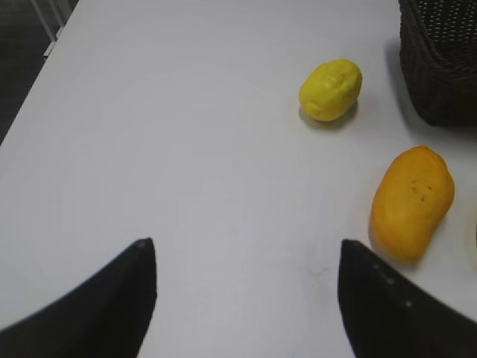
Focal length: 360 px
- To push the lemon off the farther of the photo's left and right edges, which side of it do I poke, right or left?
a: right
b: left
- a
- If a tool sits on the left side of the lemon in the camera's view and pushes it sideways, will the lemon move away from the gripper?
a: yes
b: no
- a
